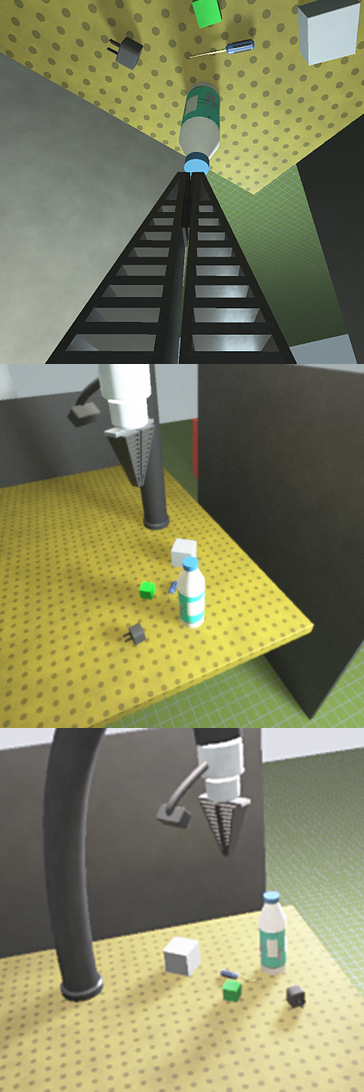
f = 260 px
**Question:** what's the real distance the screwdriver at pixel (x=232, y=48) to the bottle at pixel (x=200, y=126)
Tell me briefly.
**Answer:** Roughly 13.1 cm.

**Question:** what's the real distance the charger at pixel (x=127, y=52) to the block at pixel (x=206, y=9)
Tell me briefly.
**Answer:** Roughly 12.0 cm.

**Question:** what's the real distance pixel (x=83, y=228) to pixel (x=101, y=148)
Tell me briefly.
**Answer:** Roughly 27.5 cm.

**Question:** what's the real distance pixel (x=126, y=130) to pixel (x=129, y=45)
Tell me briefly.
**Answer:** Roughly 59.2 cm.

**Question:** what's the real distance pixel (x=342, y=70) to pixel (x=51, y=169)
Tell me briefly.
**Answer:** Roughly 68.0 cm.

